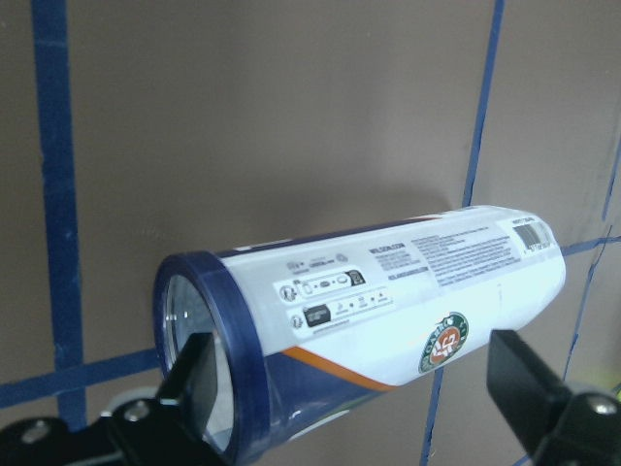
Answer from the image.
Query: is the spot at (275, 166) behind the spot at (21, 372) depth-wise
Write 1 for yes and 0 for no.
Result: 1
Query: What's the depth to the spot at (560, 169)? (Unit: m) Tell me briefly.
Result: In camera coordinates, the spot at (560, 169) has a depth of 0.372 m.
Query: From where this photo was taken, how far away is the spot at (528, 239)? (Unit: m) Tell me briefly.
Result: Along the camera's viewing axis, the spot at (528, 239) is 0.237 m out.
Query: From this vantage point, how far off is the spot at (284, 285)? (Unit: m) Tell me briefly.
Result: In this image, the depth of the spot at (284, 285) is roughly 0.150 m.
